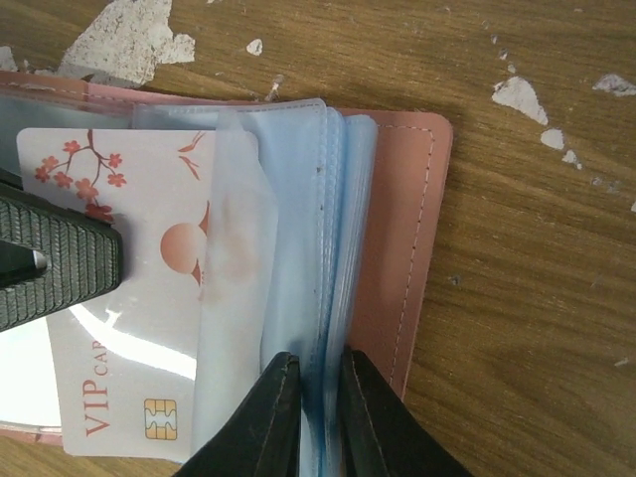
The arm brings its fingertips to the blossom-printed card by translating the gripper 5.0 cm to the left, 0.4 cm up and 0.6 cm forward.
